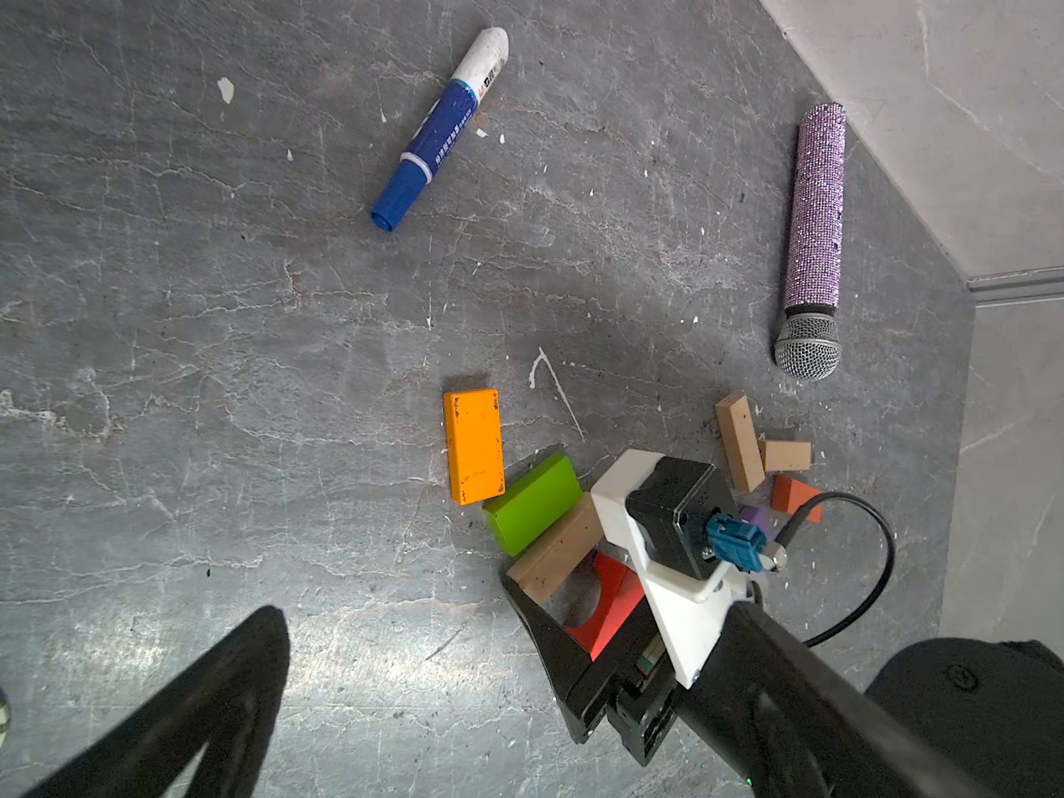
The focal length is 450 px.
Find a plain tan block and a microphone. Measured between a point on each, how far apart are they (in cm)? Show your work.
Plain tan block: pixel (731, 411), depth ≈ 36.6 cm
Microphone: pixel (806, 347), depth ≈ 38.3 cm
Difference across the image ≈ 8.9 cm
Depth difference = 38.3 − 36.6 = 1.7 cm
Straight-line distance = √(difference across the image² + depth difference²) = √(8.9² + 1.7²) = 9.1 cm
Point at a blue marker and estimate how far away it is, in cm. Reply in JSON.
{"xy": [483, 62], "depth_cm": 24.5}
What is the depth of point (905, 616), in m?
0.568
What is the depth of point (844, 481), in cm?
49.1
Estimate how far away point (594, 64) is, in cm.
31.0
